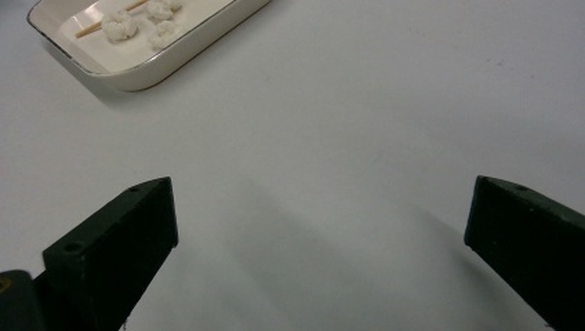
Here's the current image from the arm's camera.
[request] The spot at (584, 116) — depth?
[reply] About 12.4 centimeters.
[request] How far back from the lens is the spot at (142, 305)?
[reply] About 10.8 centimeters.
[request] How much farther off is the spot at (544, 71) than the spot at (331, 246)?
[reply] About 3.1 centimeters.
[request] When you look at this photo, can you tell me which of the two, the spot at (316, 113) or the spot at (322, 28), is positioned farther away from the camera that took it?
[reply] The spot at (322, 28).
